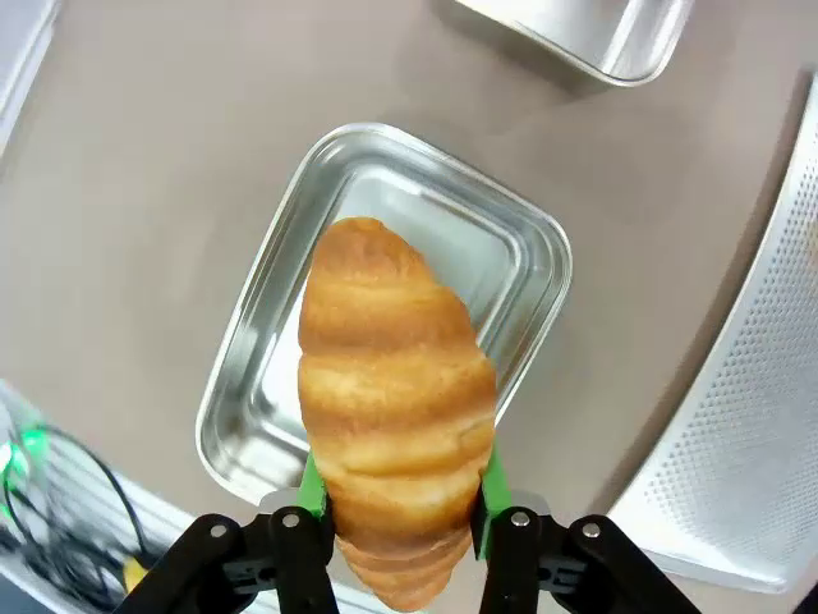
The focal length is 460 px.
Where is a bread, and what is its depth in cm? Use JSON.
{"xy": [396, 376], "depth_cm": 10.8}
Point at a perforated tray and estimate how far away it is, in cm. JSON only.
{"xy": [722, 499], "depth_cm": 28.4}
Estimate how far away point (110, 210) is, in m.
0.24
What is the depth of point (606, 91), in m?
0.23
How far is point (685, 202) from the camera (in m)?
0.24
